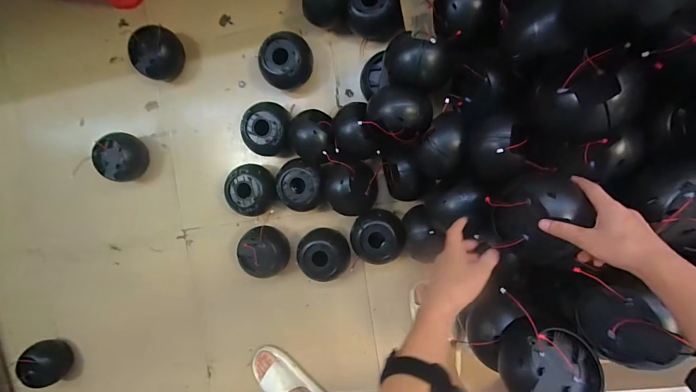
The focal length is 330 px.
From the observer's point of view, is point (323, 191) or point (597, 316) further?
point (323, 191)

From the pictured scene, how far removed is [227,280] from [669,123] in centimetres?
98.0

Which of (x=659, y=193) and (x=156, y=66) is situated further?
(x=156, y=66)

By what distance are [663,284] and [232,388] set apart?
1005 mm

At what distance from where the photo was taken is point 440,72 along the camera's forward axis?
0.604m

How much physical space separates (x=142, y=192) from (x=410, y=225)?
2.443 feet

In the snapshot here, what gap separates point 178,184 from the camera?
912 mm

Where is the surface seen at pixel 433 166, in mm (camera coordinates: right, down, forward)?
(158, -55, 608)

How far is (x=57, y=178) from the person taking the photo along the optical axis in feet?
3.616

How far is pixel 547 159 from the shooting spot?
56.4cm

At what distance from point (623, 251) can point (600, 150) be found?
0.687ft

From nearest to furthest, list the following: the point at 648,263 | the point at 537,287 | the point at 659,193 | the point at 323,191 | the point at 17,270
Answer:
the point at 648,263
the point at 659,193
the point at 537,287
the point at 323,191
the point at 17,270

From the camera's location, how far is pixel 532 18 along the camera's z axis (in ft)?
1.604

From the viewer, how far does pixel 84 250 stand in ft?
3.809

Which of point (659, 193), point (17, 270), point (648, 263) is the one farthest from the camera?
point (17, 270)

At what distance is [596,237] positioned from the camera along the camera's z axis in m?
0.387

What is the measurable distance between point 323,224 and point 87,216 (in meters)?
0.885

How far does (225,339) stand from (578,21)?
105.9 centimetres

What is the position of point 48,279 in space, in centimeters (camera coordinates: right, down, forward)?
(-102.1, 28.4, 112.0)

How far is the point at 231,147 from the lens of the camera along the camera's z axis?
88.3 cm

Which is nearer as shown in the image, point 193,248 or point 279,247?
point 279,247

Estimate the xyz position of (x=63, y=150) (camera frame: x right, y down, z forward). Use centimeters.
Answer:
(-94.6, -15.3, 109.2)

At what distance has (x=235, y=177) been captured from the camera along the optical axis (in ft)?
2.608
